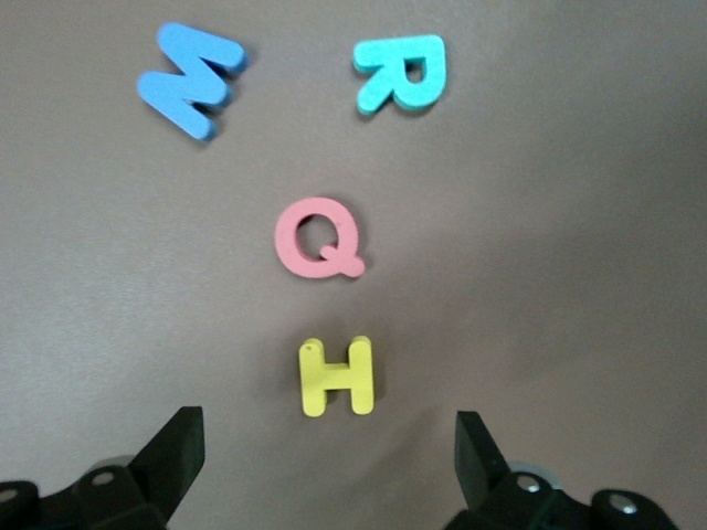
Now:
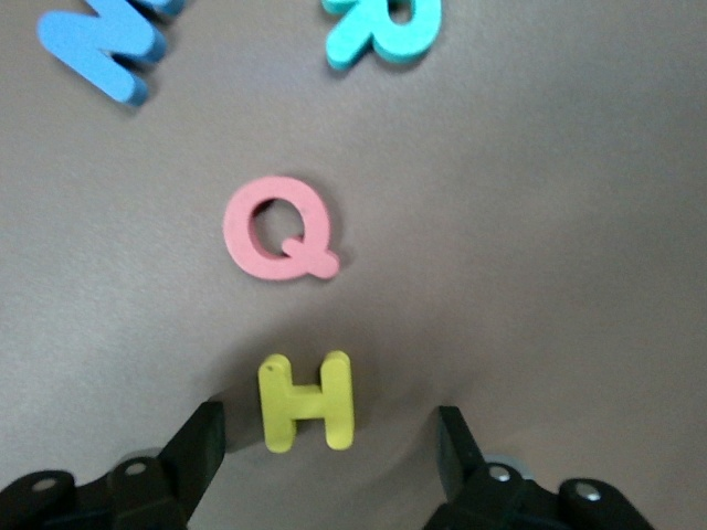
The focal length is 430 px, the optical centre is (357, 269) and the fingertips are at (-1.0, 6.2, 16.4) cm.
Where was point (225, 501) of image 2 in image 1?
[267, 459]
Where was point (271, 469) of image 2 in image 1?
[306, 430]
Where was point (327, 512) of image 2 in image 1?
[351, 466]
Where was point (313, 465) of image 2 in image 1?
[341, 427]
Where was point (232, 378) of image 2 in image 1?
[276, 356]
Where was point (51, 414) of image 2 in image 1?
[127, 387]
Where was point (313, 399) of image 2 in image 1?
[342, 373]
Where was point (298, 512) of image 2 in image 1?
[328, 466]
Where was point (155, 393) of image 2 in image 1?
[212, 369]
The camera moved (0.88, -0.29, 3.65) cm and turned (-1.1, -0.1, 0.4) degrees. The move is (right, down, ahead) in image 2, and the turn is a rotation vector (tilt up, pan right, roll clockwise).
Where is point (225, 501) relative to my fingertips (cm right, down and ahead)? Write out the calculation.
Match in image 1: (267, 459)
Lens distortion: small
With the camera's turn undone = (267, 459) rotated by (1.1, 0.1, -0.4) degrees = (270, 450)
Parallax in y = 450 - 501 = -51 px
Pixels from centre = 450 - 269 = 181 px
Depth = (focal length * move down - pixels from centre * move ahead) / parallax = (430 * (-0.29) - 181 * 3.65) / (-51) = (-124.7 - 660.65) / (-51) = -785.35 / (-51) = 15.4 cm
Right of the camera = (x - centre x) * depth / focal length = (225 - 357) * 15.4 / 430 = -4.7 cm
Down from the camera = (y - centre y) * depth / focal length = (501 - 269) * 15.4 / 430 = 8.3 cm
Offset = (right, down, depth) - fingertips = (-4.7, 8.3, 15.4) - (-1.0, 6.2, 16.4) = (-3.7, 2.1, -1.0) cm
Between the fingers? no
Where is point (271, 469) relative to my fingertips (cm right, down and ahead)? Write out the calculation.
Match in image 1: (306, 430)
Lens distortion: small
With the camera's turn undone = (306, 430) rotated by (1.1, 0.1, -0.4) degrees = (308, 421)
Parallax in y = 421 - 469 = -48 px
Pixels from centre = 421 - 269 = 152 px
Depth = (focal length * move down - pixels from centre * move ahead) / parallax = (430 * (-0.29) - 152 * 3.65) / (-48) = (-124.7 - 554.8) / (-48) = -679.5 / (-48) = 14.2 cm
Right of the camera = (x - centre x) * depth / focal length = (271 - 357) * 14.2 / 430 = -2.8 cm
Down from the camera = (y - centre y) * depth / focal length = (469 - 269) * 14.2 / 430 = 6.6 cm
Offset = (right, down, depth) - fingertips = (-2.8, 6.6, 14.2) - (-1.0, 6.2, 16.4) = (-1.8, 0.4, -2.2) cm
Between the fingers? yes
